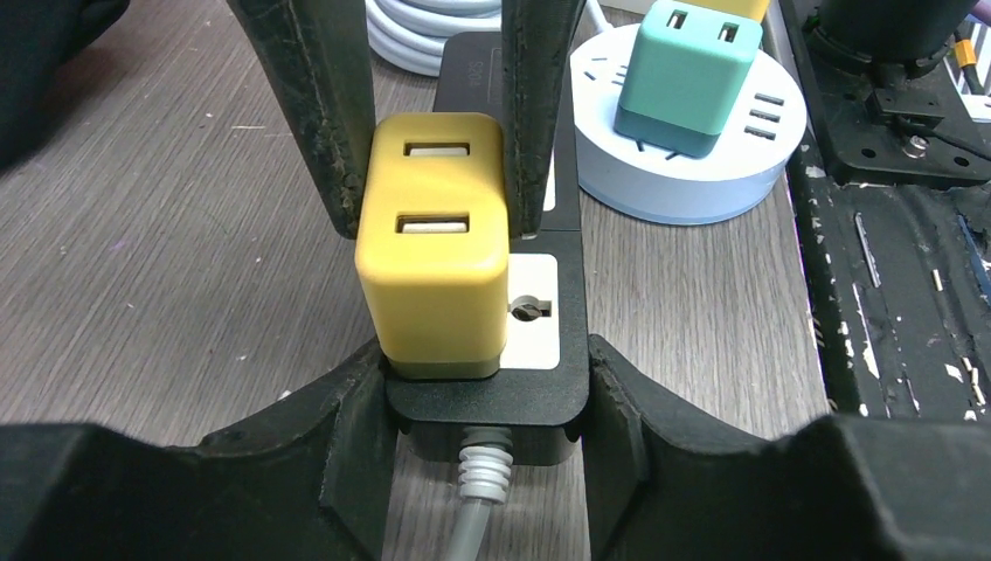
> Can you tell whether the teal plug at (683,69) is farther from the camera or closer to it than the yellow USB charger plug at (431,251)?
farther
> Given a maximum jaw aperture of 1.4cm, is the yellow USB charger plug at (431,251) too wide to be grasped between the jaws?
yes
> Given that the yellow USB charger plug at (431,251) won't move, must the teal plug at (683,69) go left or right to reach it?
left
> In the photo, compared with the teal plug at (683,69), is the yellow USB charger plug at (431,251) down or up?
down
